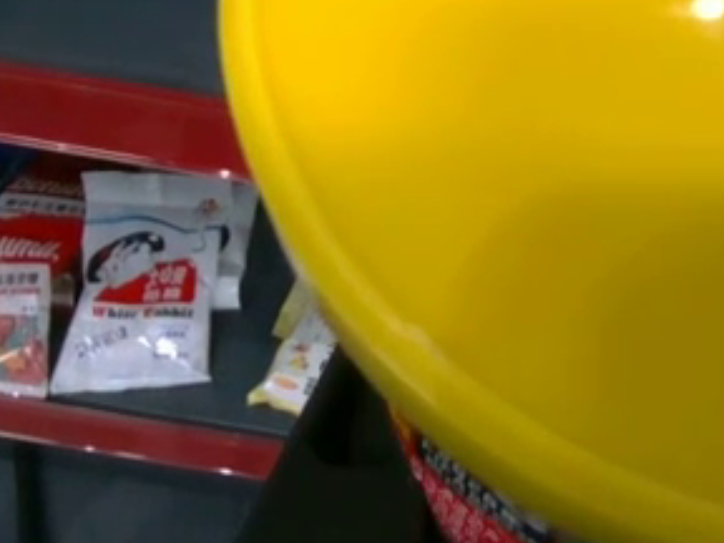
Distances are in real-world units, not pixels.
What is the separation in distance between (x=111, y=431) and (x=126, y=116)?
0.441 metres

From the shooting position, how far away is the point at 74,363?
803 millimetres

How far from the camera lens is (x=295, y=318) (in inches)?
31.73

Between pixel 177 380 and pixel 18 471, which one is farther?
pixel 18 471

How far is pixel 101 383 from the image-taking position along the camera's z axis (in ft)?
2.609

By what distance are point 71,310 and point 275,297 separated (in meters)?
0.182

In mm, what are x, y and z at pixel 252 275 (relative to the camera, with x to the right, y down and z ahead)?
(-105, 4, 853)

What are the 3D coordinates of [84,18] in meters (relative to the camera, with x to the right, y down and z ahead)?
(-0.138, -0.129, 0.450)

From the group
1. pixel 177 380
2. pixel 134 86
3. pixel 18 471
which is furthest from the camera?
pixel 18 471

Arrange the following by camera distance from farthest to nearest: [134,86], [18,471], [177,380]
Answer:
1. [18,471]
2. [177,380]
3. [134,86]

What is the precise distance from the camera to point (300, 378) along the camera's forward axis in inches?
29.93

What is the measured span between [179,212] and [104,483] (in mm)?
486

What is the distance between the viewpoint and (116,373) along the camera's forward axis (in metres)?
0.794

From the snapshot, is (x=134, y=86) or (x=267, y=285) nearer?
(x=134, y=86)

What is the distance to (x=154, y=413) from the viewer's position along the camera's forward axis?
2.570 ft

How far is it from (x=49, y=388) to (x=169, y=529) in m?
0.388

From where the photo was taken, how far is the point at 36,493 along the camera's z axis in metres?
1.172

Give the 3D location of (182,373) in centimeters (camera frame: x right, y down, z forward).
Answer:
(-15.7, 9.1, 79.0)

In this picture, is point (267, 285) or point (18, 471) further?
point (18, 471)

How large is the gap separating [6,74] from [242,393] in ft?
1.343

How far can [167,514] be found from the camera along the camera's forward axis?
113.0 cm

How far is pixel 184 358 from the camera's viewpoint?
2.600 ft

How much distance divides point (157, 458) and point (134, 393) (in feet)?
0.203
